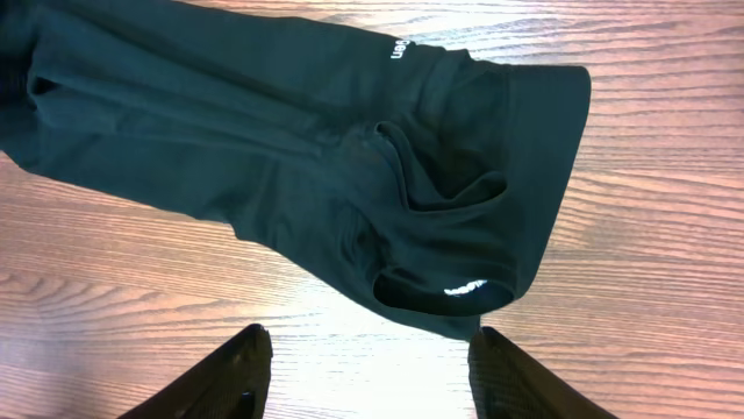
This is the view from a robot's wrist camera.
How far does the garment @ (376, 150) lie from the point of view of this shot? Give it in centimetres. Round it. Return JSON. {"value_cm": 33}
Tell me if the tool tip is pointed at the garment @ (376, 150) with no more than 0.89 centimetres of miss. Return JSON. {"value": false}
